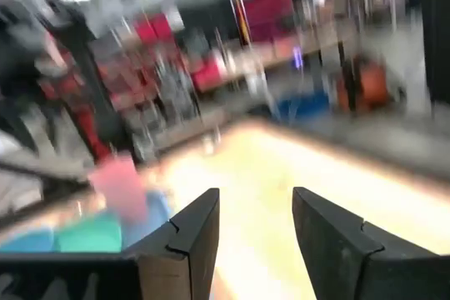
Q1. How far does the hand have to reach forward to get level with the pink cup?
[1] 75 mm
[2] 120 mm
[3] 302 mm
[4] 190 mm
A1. 3

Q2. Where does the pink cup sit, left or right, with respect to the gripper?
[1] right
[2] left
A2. 2

